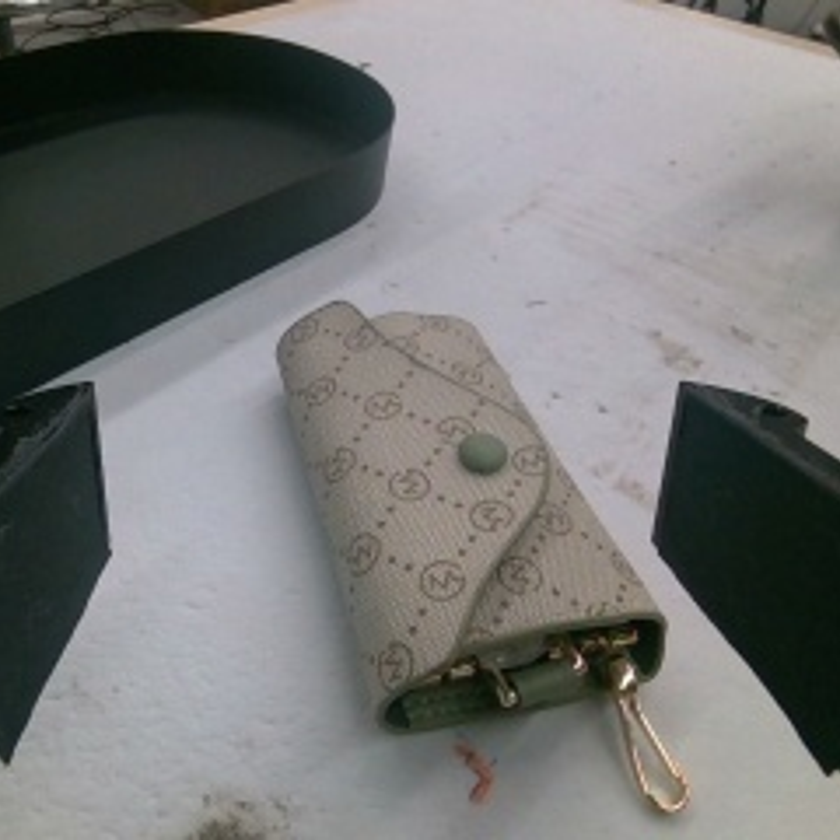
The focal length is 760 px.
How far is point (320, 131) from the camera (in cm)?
34.7
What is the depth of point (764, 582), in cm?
8.3
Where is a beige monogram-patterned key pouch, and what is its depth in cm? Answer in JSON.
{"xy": [498, 600], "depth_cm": 14.1}
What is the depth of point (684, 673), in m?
0.160
